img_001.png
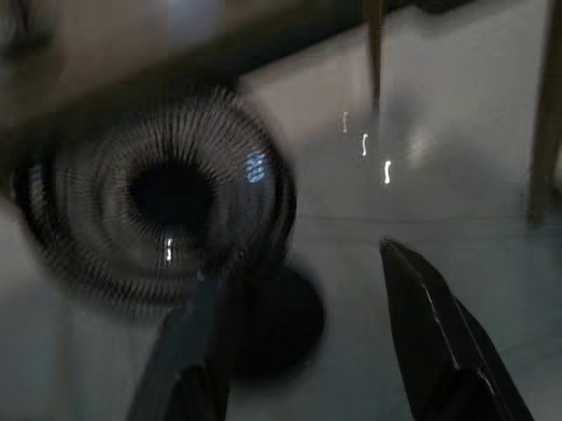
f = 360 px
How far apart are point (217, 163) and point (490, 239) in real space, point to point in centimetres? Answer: 70 cm
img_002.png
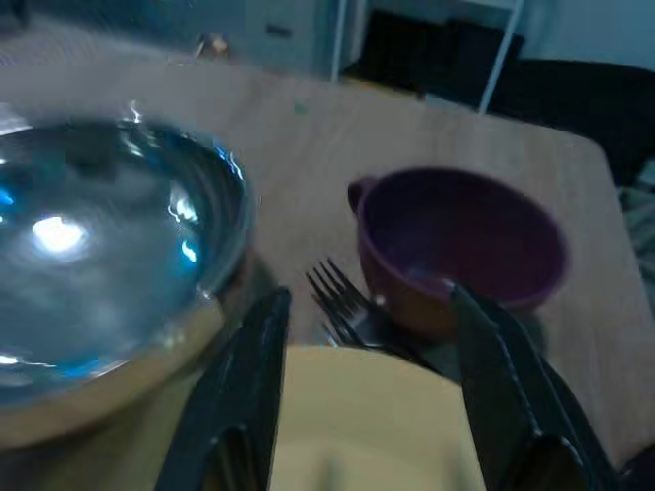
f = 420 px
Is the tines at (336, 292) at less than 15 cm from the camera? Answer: no
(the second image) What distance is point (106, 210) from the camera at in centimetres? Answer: 23 cm
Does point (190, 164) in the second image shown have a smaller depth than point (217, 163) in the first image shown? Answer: yes
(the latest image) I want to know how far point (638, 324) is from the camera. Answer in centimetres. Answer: 25 cm
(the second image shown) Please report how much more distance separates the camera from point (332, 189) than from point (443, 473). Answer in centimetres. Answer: 14 cm
